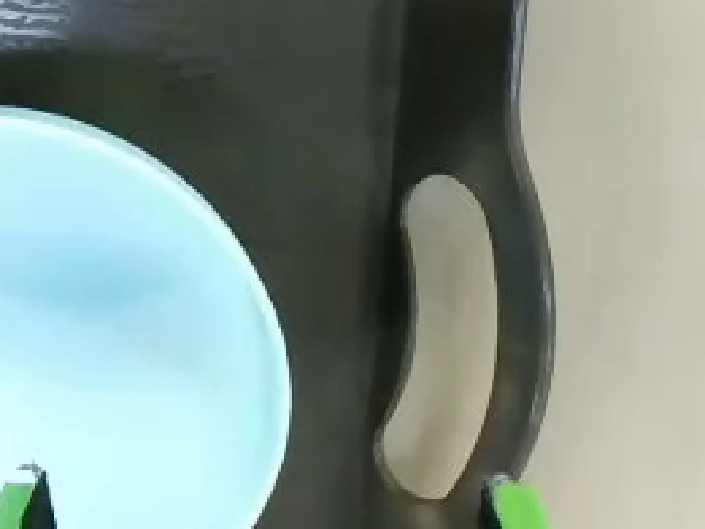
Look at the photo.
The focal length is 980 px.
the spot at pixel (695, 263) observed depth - 264 mm
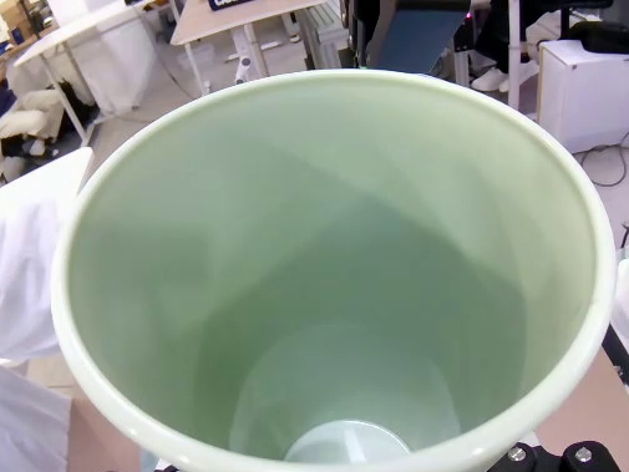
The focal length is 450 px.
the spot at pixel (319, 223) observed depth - 127 mm
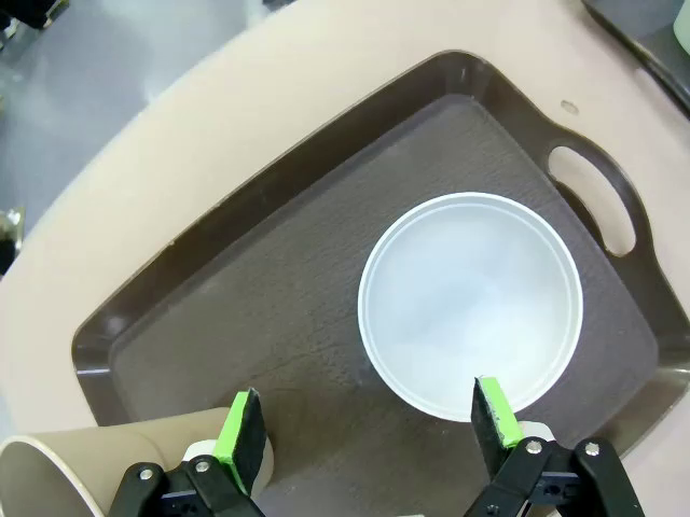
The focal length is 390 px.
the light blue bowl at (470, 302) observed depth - 227 mm
